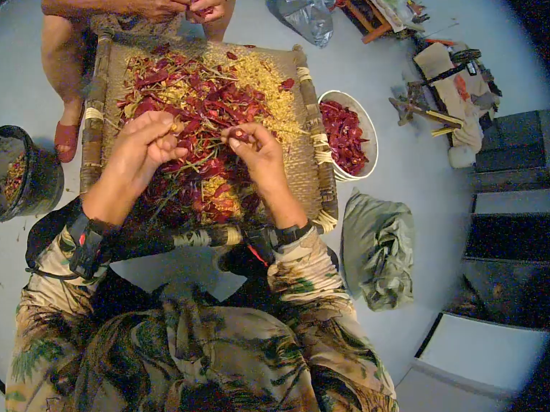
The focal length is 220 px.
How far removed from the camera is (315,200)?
0.561 meters

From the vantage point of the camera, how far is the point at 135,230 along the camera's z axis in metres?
0.250

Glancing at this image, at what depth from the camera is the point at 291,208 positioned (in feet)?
1.113

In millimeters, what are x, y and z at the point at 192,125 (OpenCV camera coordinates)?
(-165, -168, 412)

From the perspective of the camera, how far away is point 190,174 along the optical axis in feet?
1.417

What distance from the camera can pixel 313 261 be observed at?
0.352 metres

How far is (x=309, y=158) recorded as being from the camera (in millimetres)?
577

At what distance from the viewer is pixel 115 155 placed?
0.202m

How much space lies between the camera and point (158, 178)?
1.191ft

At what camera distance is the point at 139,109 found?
0.372m
